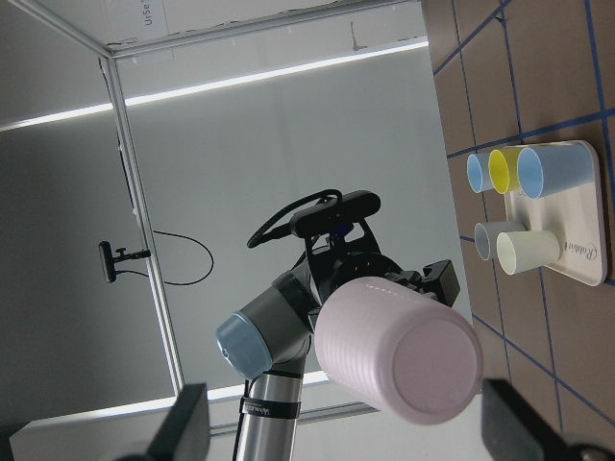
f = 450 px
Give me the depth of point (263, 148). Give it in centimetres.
249.2
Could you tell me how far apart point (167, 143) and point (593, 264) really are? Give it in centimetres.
228.3
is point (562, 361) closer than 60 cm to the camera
Nope.
